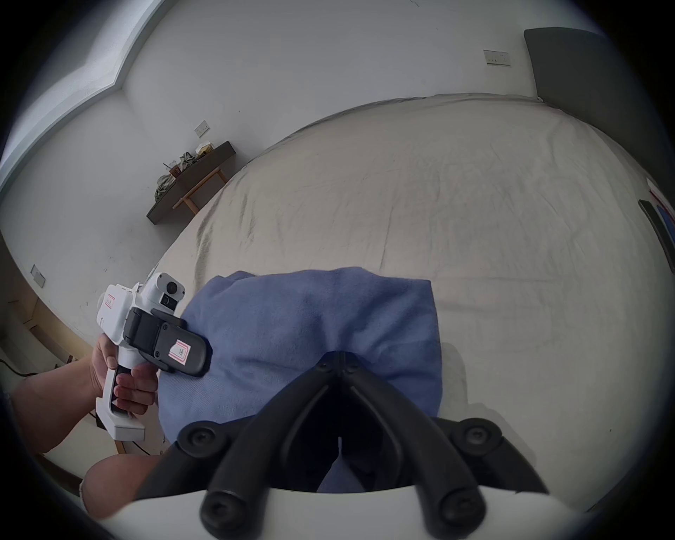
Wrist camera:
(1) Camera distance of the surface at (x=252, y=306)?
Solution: 12.7 cm.
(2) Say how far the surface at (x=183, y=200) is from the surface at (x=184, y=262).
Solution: 89.0 cm.
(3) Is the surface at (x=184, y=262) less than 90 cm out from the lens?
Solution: Yes.
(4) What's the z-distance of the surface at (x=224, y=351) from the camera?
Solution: 11.5 cm.
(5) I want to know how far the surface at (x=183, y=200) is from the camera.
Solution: 97.4 cm.
